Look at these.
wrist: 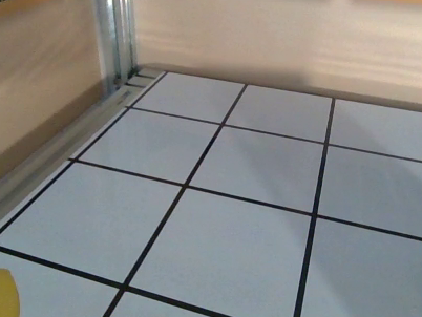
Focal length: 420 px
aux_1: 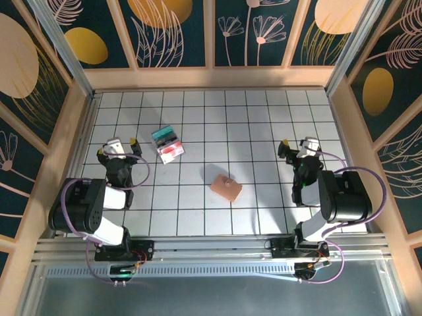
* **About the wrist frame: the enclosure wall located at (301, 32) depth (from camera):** 18 inches.
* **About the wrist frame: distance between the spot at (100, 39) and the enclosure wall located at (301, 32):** 10 inches.
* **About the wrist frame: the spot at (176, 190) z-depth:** 13 inches.
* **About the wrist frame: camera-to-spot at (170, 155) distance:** 14 inches.
